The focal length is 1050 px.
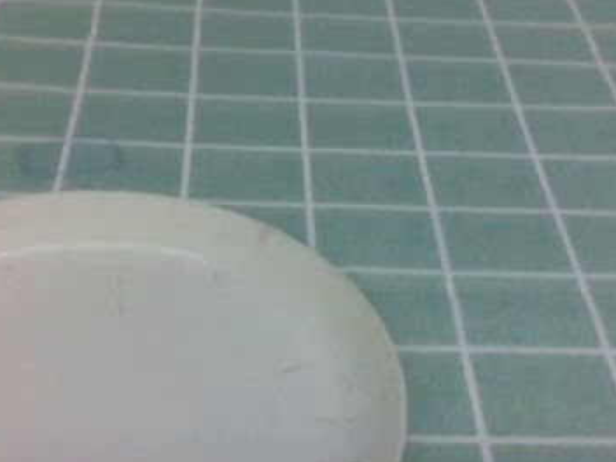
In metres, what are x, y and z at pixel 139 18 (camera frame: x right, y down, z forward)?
(-0.079, -0.099, 0.502)

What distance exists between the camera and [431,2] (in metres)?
0.54

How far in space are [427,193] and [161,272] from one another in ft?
0.38

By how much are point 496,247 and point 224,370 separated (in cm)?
12.1

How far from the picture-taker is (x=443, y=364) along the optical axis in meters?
0.34

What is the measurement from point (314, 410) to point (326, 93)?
0.610 ft

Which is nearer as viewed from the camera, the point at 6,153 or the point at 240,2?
the point at 6,153

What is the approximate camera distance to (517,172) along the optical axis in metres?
0.43

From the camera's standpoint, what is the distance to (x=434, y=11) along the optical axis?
0.53 metres

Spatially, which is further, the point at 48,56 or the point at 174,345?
the point at 48,56

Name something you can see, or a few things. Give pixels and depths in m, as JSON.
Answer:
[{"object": "white plate", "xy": [53, 429], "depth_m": 0.306}]

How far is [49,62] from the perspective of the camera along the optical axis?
0.47 meters

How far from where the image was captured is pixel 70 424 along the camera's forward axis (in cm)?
30.8

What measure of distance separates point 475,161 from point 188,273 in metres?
0.14

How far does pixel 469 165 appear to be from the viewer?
43.4 centimetres

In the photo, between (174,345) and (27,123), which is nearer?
(174,345)

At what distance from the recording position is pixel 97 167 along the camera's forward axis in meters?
0.41

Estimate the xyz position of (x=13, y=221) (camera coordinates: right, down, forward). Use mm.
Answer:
(-100, -3, 361)
